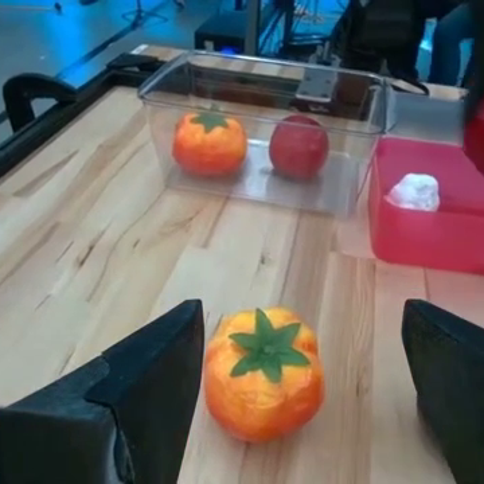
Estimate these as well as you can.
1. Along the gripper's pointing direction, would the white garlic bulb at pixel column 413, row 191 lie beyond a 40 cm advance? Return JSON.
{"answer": false}
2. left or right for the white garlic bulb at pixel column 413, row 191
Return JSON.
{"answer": "right"}
